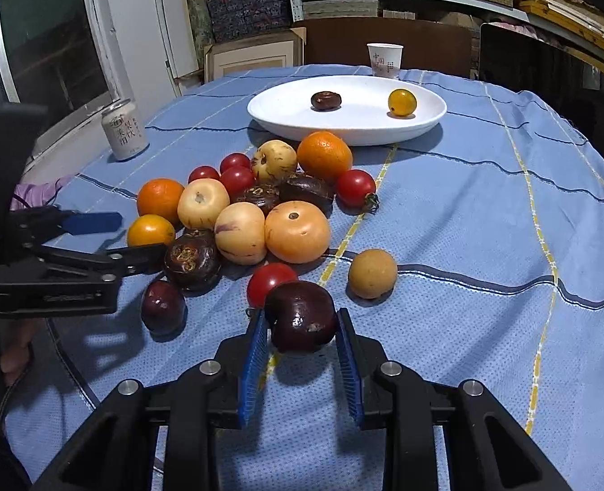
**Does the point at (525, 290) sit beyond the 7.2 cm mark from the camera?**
Yes

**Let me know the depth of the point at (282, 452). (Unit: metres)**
0.098 m or so.

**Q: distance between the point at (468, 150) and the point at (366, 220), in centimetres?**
Roughly 18.1 cm.

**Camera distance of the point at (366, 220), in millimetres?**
About 201 mm.

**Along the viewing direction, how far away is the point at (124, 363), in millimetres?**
It's about 137 mm away.

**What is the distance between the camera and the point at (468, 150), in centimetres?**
That's 26.4 cm.

